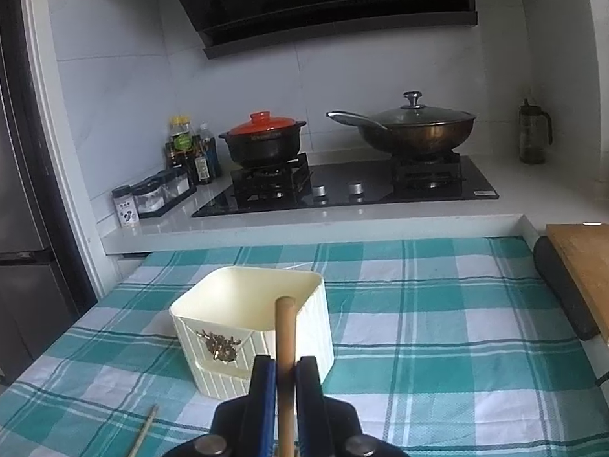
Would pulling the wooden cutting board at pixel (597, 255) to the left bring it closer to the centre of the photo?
Yes
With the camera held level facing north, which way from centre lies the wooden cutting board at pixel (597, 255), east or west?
East
